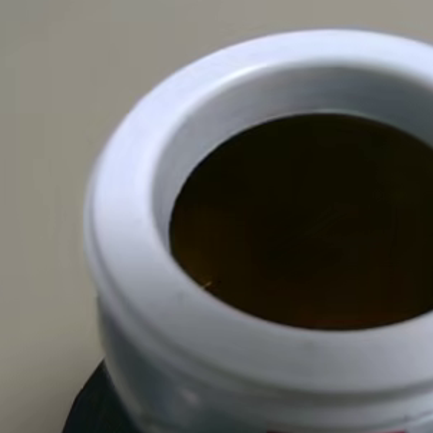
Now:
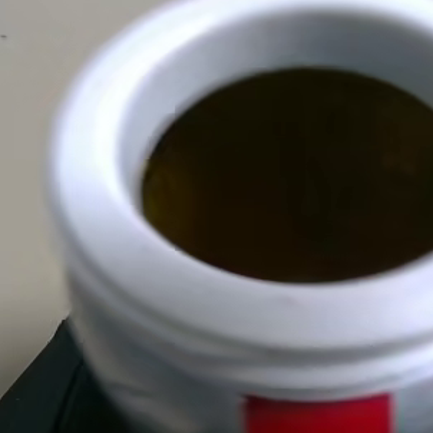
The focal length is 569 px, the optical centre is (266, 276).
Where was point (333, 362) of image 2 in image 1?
moved
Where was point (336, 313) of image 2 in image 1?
moved
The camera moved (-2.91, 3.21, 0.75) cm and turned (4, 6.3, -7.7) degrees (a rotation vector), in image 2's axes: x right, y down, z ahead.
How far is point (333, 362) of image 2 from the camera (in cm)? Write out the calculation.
Same point in image 1: it moved, so can't triangulate
Estimated depth ≈ 6.3 cm
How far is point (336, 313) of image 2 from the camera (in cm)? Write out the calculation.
Same point in image 1: it moved, so can't triangulate
Estimated depth ≈ 6.4 cm
